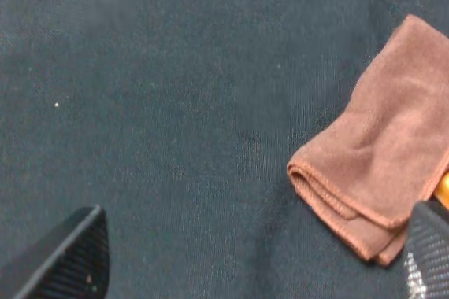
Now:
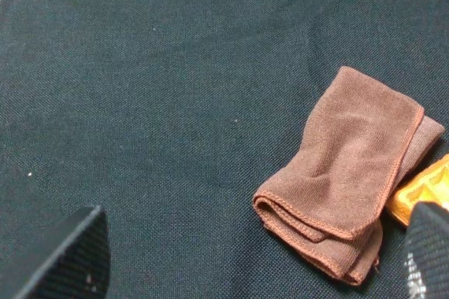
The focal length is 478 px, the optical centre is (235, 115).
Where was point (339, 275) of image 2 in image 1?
[367, 257]
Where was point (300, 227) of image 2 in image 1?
[334, 203]
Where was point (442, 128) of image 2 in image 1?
out of view
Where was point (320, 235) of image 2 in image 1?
[354, 214]
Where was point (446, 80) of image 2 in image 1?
out of view
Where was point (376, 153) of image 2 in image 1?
[431, 131]
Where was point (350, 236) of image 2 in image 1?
[386, 223]
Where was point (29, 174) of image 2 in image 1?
[56, 104]
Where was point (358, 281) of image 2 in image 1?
[387, 262]
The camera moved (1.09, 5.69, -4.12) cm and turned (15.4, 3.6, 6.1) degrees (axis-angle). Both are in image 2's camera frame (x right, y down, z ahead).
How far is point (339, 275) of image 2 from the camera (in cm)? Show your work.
Same point in image 1: (367, 257)
Lens distortion: small
Without the rotation = (367, 257) rotated by (-15.4, -3.6, -6.1) degrees = (372, 393)
Parallax in y = 393 − 275 = 118 px
Pixels from centre = 393 − 115 = 278 px
Depth = (focal length × move down − pixels from centre × move ahead) ÷ parallax = (478 × 5.69 − 278 × (-4.12)) ÷ 118 = (2719.82 − (-1145.36)) ÷ 118 = 3865.18 ÷ 118 = 32.8 cm
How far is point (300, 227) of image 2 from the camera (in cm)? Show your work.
Same point in image 1: (334, 203)
Lens distortion: small
Without the rotation = (334, 203) rotated by (-15.4, -3.6, -6.1) degrees = (327, 333)
Parallax in y = 333 − 227 = 106 px
Pixels from centre = 333 − 115 = 218 px
Depth = (focal length × move down − pixels from centre × move ahead) ÷ parallax = (478 × 5.69 − 218 × (-4.12)) ÷ 106 = (2719.82 − (-898.16)) ÷ 106 = 3617.98 ÷ 106 = 34.1 cm
